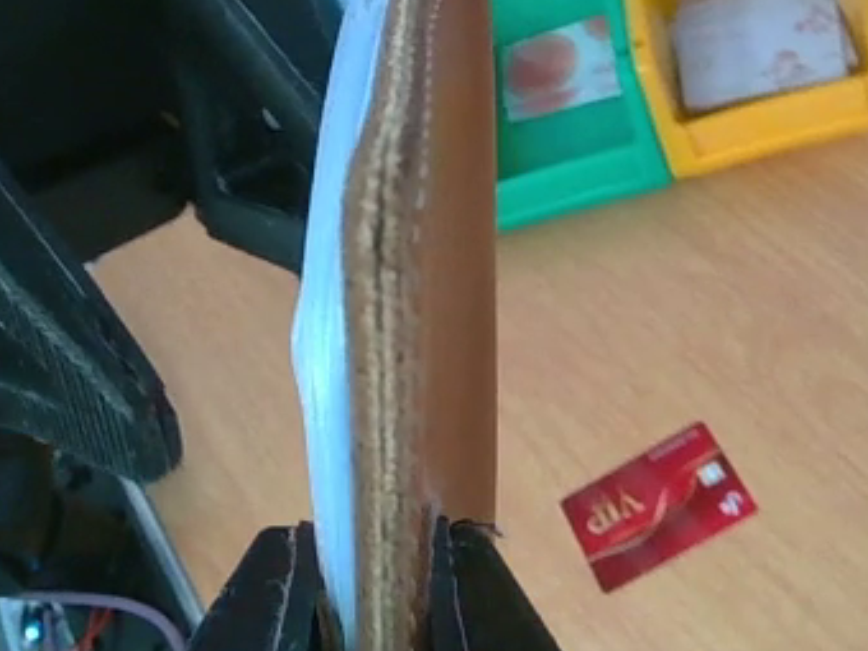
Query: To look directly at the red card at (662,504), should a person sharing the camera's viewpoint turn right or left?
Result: right
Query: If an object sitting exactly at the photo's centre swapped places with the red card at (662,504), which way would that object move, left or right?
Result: right
